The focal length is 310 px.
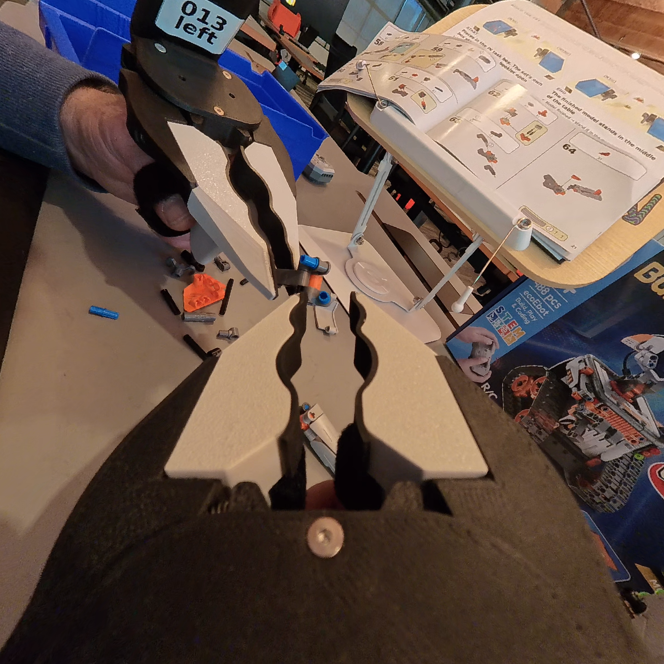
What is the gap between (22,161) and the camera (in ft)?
0.758

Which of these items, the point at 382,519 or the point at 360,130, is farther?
the point at 360,130

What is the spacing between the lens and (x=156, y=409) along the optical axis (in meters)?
0.076

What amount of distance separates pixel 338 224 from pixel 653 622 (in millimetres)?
508

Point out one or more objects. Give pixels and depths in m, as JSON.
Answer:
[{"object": "blue pin", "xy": [324, 297], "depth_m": 0.159}, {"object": "beam assembly", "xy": [291, 276], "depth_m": 0.162}, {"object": "open booklet", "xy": [517, 117], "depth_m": 0.307}]

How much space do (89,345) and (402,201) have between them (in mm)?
2779

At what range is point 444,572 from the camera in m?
0.047

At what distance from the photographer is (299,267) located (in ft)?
0.520

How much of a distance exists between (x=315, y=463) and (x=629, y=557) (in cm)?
28.5

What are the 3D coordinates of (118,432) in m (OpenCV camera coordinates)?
(-0.117, 0.055, 0.169)

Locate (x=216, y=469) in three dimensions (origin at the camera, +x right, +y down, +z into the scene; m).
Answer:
(-0.024, 0.028, 0.064)

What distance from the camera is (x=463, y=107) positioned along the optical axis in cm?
31.8

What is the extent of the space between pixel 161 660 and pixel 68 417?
169 mm

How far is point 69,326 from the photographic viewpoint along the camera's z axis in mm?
189

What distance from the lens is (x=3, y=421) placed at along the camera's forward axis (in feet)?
0.481

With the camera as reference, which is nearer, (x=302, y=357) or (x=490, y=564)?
(x=490, y=564)

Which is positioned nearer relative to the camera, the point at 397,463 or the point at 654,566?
the point at 397,463

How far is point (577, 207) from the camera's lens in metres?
0.278
